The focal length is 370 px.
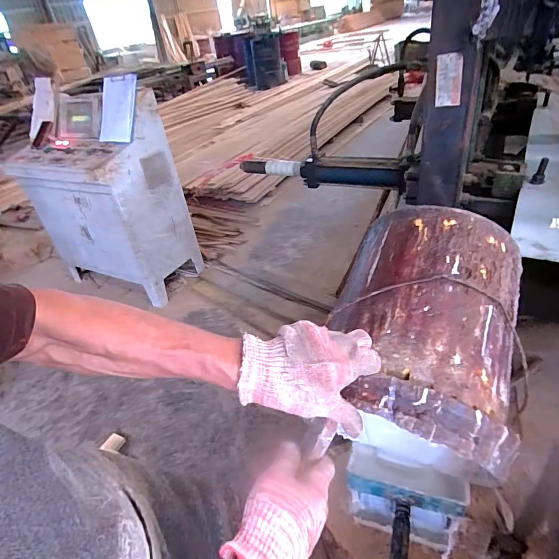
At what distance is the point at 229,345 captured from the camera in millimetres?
407

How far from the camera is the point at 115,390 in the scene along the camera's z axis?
1.725m

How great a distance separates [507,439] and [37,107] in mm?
2725

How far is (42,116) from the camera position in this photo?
2243 mm

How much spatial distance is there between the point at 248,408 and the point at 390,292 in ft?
3.807

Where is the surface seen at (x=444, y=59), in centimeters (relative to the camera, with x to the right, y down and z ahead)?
(36.1, -48.1, 81.5)

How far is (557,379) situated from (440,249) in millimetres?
1388

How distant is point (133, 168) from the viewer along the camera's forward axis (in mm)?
1877

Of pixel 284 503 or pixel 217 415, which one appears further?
pixel 217 415

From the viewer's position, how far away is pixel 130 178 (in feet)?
6.133

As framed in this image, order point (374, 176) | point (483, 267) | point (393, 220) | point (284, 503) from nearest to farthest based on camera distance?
point (284, 503) < point (483, 267) < point (393, 220) < point (374, 176)

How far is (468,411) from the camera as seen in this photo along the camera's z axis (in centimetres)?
39.7

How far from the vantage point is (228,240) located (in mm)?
2833

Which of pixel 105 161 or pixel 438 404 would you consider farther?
pixel 105 161

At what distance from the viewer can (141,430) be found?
1.560 meters

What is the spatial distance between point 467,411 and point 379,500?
0.403 meters

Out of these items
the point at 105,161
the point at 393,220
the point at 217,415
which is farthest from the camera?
the point at 105,161

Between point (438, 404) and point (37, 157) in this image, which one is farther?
point (37, 157)

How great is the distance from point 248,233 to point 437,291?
2.493 metres

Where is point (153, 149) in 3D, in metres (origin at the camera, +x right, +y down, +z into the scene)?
(-0.661, -0.677, 1.949)

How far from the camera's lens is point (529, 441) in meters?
1.469

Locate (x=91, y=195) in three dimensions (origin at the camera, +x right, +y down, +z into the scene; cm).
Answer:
(-95.3, -42.4, 189.0)

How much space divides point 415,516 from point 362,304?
1.565 feet
